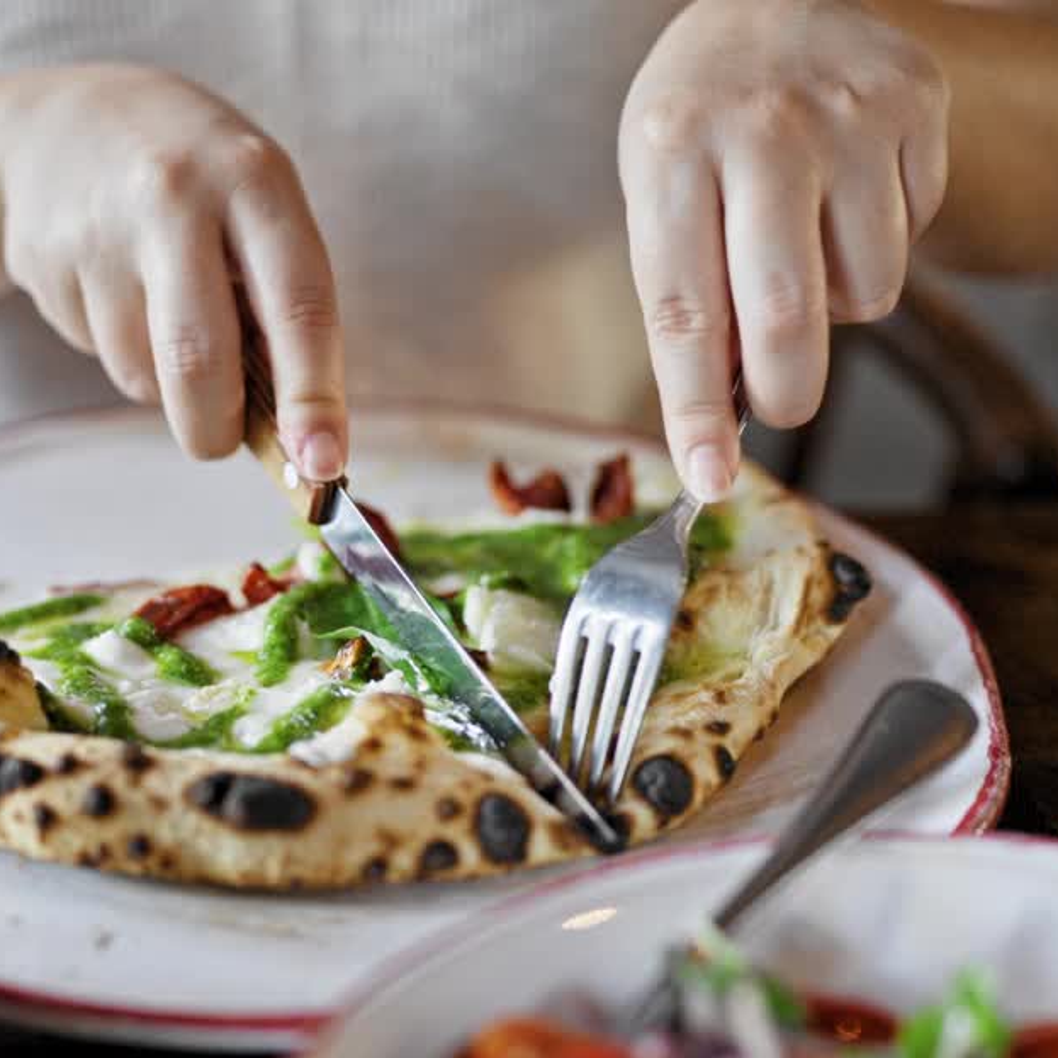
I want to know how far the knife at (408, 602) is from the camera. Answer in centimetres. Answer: I'd say 64.1 cm.
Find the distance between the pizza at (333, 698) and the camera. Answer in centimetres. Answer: The pizza at (333, 698) sits about 62.7 cm away.
